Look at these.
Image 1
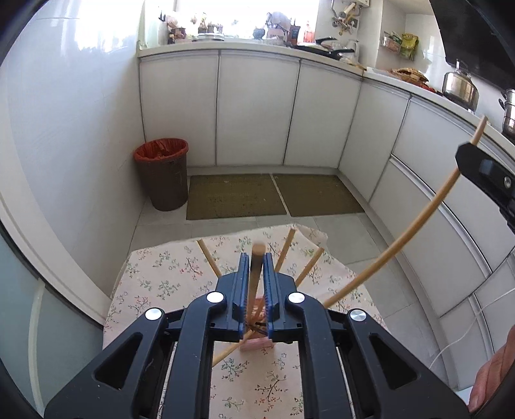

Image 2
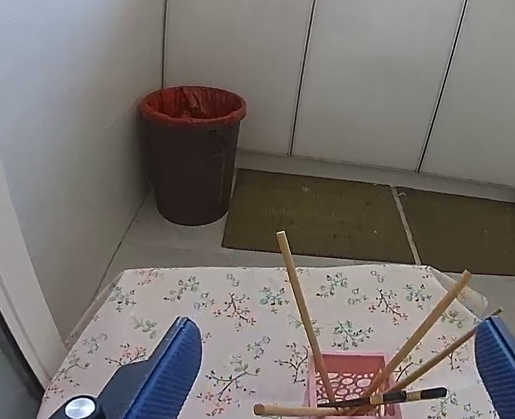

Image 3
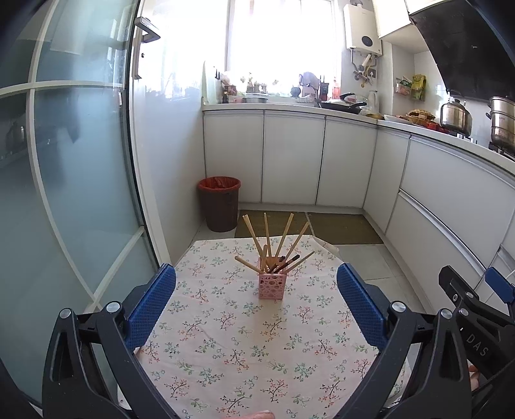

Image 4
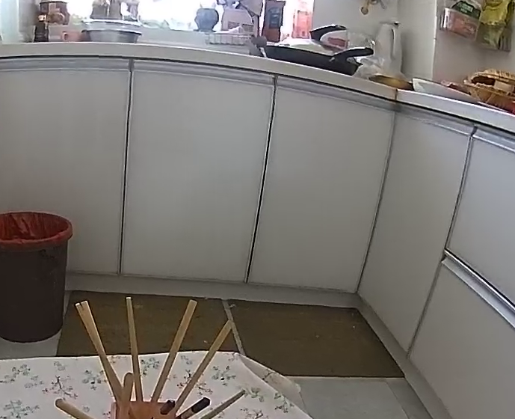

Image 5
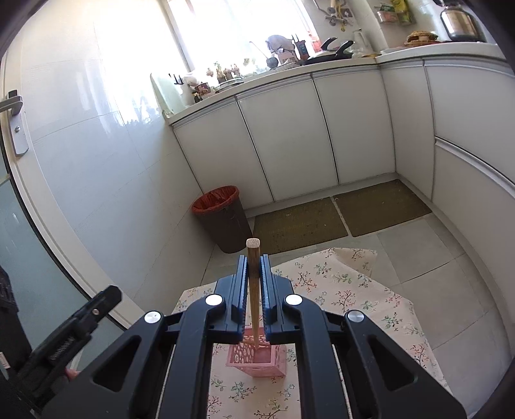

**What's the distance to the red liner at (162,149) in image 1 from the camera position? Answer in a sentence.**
The camera is separated from the red liner at (162,149) in image 1 by 89.2 centimetres.

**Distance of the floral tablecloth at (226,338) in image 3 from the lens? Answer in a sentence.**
The z-distance from the camera to the floral tablecloth at (226,338) in image 3 is 39.3 centimetres.

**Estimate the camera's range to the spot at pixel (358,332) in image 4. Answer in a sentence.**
The camera is separated from the spot at pixel (358,332) in image 4 by 147.8 centimetres.

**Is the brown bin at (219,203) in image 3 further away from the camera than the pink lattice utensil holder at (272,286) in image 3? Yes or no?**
Yes.

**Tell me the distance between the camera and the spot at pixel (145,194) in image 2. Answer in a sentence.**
The distance from the camera to the spot at pixel (145,194) in image 2 comes out to 117.9 centimetres.

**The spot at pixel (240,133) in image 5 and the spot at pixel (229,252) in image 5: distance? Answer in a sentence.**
The segment joining the spot at pixel (240,133) in image 5 and the spot at pixel (229,252) in image 5 has a length of 64.2 centimetres.

